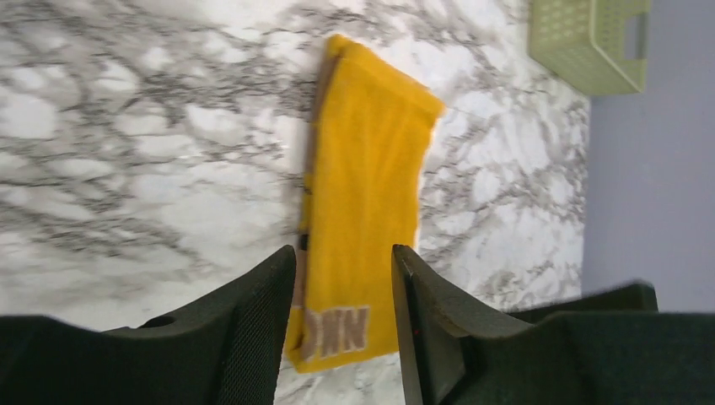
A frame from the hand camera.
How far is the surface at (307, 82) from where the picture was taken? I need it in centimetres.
Approximately 27.4 centimetres.

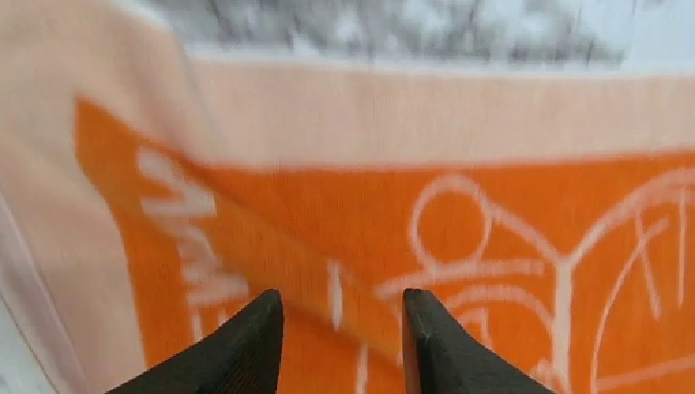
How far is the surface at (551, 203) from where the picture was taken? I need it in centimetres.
Approximately 31.4 centimetres.

